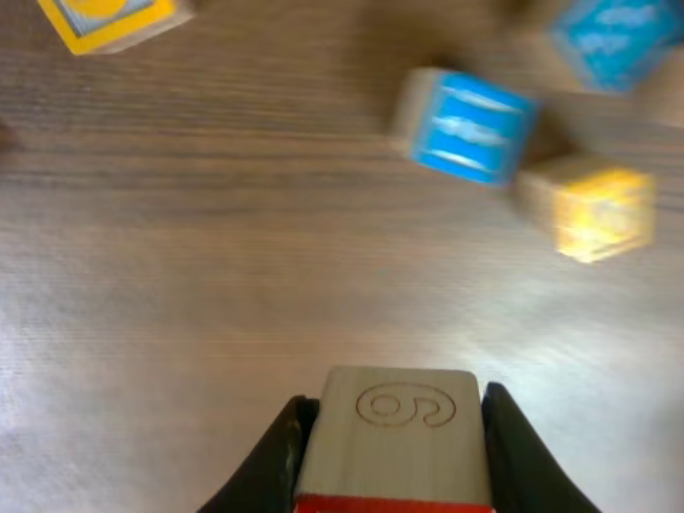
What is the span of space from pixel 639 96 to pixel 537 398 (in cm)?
15.8

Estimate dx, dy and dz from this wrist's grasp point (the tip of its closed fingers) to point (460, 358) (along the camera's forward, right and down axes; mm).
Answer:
(130, 51, 17)

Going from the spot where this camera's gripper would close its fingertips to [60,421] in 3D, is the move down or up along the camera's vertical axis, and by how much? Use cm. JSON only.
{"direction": "down", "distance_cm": 3.8}

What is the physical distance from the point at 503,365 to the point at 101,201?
19.3 centimetres

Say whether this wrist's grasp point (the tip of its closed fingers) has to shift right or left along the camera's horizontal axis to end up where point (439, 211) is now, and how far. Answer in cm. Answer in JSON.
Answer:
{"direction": "right", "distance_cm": 3.3}

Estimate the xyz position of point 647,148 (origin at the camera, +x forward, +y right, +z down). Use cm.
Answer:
(19.0, 13.4, -4.7)

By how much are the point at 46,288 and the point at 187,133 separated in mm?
82

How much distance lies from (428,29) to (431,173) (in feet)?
0.172

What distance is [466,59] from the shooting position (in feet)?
0.549

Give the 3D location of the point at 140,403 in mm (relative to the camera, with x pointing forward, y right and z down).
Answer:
(213, -88, 65)

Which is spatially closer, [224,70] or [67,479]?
[224,70]

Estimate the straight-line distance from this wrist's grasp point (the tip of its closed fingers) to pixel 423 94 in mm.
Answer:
107

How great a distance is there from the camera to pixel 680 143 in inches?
7.51

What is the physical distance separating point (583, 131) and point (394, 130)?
8.1 centimetres

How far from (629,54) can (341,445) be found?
0.490 feet

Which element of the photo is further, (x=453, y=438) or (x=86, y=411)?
(x=86, y=411)

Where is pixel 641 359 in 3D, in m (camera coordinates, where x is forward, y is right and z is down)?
(0.242, 0.168, 0.058)

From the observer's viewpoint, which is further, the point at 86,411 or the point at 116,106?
the point at 86,411

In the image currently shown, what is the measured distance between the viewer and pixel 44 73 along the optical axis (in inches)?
6.15

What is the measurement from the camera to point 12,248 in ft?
0.584

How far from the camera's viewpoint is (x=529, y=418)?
24.9 centimetres

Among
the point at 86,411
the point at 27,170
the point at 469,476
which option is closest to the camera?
the point at 469,476

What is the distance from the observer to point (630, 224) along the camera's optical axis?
0.170 m

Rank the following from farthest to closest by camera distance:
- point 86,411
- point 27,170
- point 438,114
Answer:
point 86,411, point 27,170, point 438,114

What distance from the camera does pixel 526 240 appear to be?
20.2 cm

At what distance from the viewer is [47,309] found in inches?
7.46

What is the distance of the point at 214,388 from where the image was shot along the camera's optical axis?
21.4 centimetres
